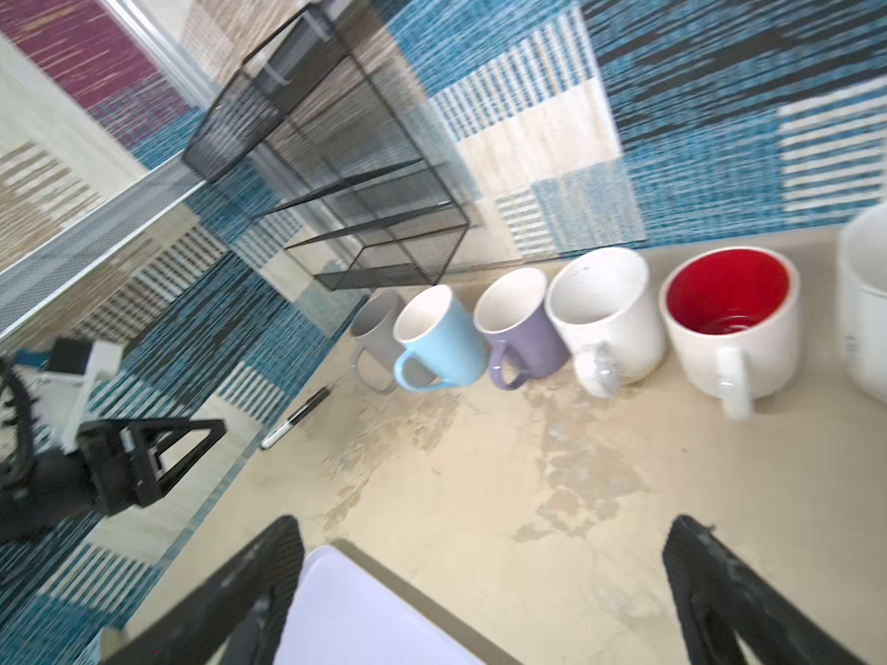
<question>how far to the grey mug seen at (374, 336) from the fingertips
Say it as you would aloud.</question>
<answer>Sixteen inches</answer>
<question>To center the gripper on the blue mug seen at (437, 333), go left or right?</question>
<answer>Left</answer>
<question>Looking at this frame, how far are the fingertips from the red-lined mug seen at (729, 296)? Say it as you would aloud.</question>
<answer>Twelve inches</answer>
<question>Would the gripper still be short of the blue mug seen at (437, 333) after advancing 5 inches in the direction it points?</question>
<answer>Yes</answer>
